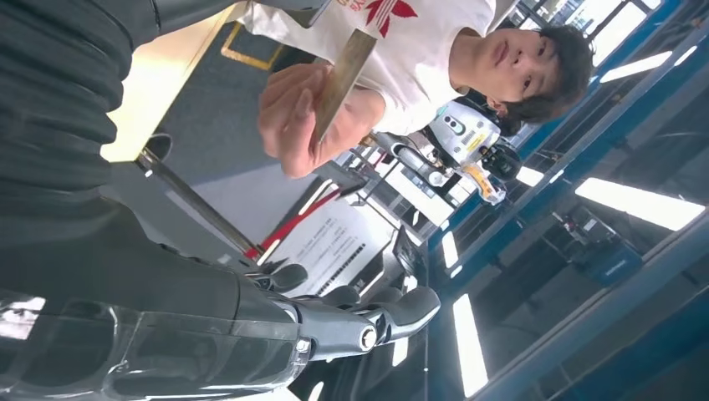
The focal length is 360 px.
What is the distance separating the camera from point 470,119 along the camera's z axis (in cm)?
196.0

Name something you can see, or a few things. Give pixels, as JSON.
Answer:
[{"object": "card", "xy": [342, 74]}]
